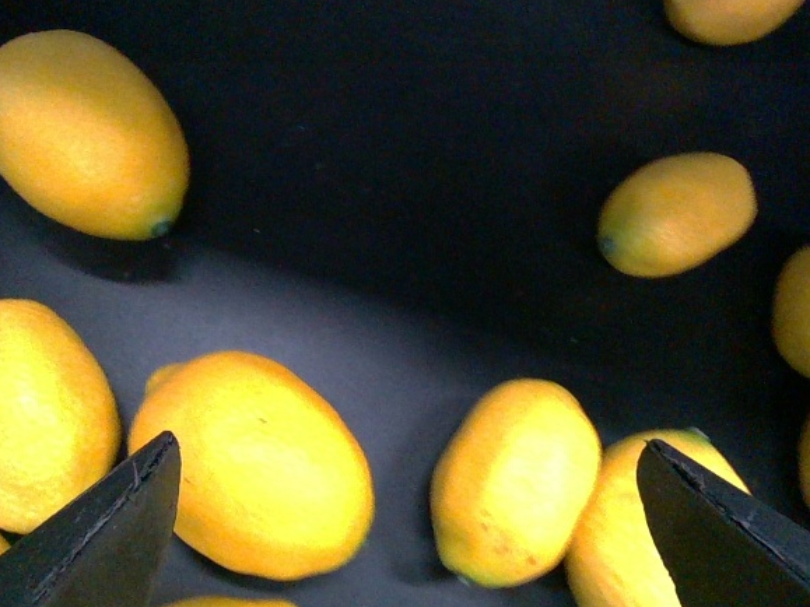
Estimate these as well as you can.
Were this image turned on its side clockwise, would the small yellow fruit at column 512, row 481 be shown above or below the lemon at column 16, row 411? Below
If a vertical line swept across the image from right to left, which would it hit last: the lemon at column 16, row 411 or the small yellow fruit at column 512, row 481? The lemon
